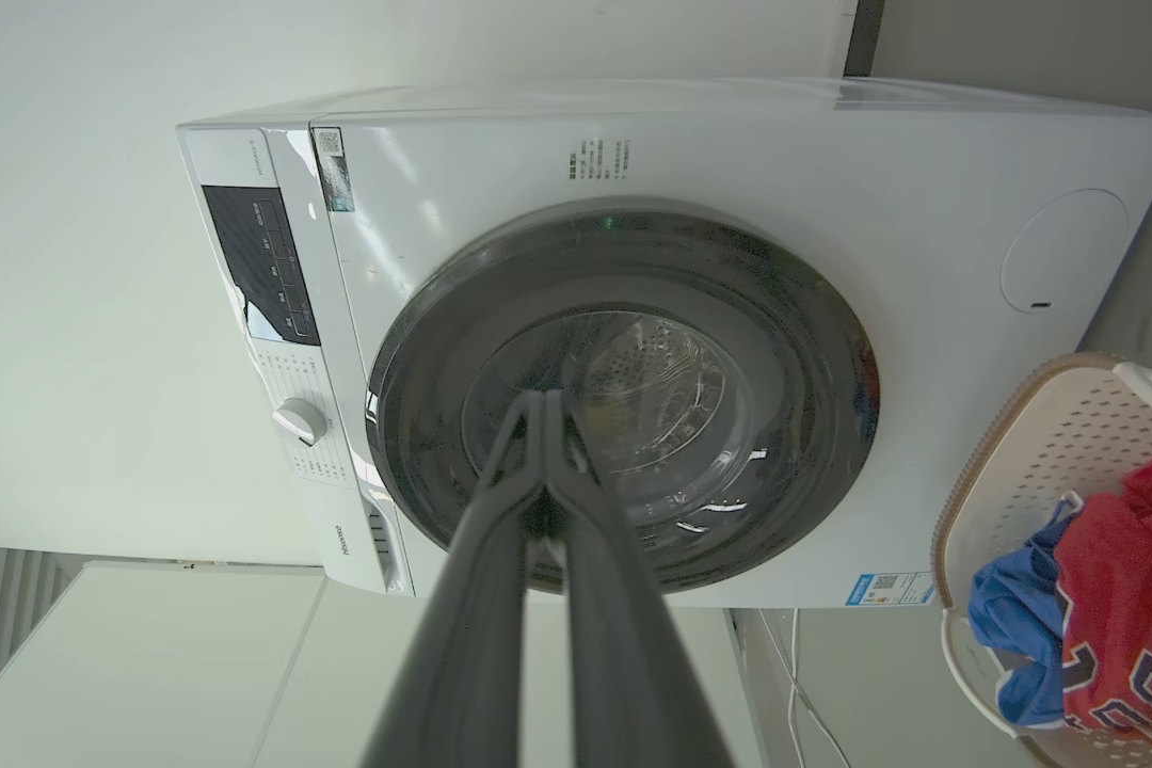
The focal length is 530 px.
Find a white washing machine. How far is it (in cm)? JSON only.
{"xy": [785, 259], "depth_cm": 39.7}
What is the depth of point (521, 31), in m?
0.873
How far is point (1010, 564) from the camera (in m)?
0.445
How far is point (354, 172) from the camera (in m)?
0.424
